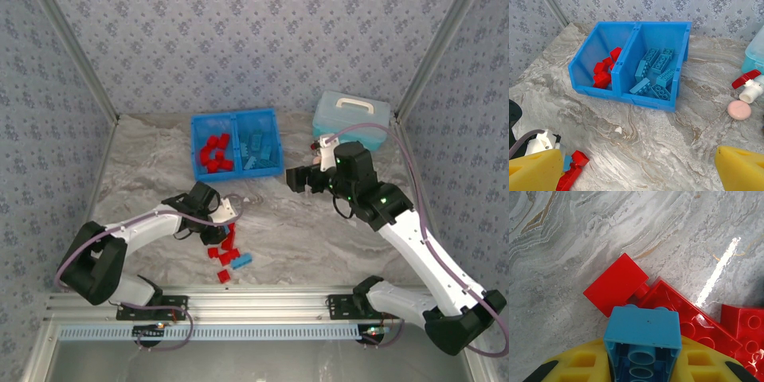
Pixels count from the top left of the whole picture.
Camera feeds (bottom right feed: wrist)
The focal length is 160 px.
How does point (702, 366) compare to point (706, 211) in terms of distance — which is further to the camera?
point (706, 211)

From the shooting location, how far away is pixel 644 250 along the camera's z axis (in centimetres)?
11.5

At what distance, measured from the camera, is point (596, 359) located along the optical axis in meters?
0.06

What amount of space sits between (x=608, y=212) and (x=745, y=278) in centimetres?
11.5

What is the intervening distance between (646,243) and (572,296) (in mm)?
67

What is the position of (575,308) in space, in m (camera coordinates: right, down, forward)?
(-0.046, 0.016, 0.114)

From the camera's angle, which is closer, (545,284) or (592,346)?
(592,346)

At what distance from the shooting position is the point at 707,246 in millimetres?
118

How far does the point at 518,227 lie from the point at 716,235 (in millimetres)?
144

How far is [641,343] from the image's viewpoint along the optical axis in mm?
59

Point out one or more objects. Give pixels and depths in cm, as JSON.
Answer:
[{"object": "light blue brick", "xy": [642, 334], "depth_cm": 6.1}, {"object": "marbled table", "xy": [557, 250], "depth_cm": 11.1}]

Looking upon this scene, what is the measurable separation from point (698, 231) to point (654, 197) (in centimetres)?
4.1

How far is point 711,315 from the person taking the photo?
12.0 centimetres

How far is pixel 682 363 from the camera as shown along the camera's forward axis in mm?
61

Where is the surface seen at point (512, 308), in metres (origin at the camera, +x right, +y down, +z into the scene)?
(-0.090, 0.016, 0.111)

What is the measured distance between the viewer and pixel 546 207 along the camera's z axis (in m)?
0.11

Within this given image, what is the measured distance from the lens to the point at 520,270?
11.0 centimetres

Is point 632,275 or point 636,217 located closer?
point 632,275
